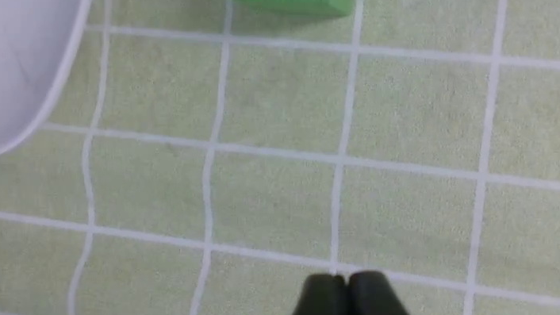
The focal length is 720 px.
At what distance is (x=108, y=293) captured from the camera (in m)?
0.280

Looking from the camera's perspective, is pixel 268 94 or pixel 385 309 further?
pixel 268 94

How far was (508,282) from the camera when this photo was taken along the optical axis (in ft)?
0.778

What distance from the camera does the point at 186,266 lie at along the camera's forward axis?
0.887 feet

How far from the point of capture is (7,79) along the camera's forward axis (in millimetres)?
282

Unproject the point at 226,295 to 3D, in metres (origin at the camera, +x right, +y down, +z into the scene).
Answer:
(-0.020, 0.051, 0.267)

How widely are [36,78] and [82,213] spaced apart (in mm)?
54

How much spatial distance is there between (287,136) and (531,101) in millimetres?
84

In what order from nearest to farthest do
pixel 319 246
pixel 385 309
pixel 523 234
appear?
pixel 385 309 < pixel 523 234 < pixel 319 246

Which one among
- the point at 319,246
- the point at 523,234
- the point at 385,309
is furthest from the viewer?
the point at 319,246

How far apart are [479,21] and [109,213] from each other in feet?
0.501

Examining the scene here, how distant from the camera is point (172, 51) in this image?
267 mm

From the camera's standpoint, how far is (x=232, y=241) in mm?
265

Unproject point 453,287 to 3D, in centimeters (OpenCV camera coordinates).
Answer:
(5.9, 4.4, 24.2)

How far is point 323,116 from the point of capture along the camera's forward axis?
252 millimetres

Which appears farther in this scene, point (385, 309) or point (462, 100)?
point (462, 100)

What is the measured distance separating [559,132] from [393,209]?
0.197 ft

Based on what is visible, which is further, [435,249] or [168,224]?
[168,224]

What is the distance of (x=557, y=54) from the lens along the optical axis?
229mm

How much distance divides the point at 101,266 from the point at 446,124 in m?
0.141

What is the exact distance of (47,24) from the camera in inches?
10.76

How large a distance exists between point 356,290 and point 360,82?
0.149 m

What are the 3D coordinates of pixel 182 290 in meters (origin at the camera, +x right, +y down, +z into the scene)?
(-0.036, 0.049, 0.271)
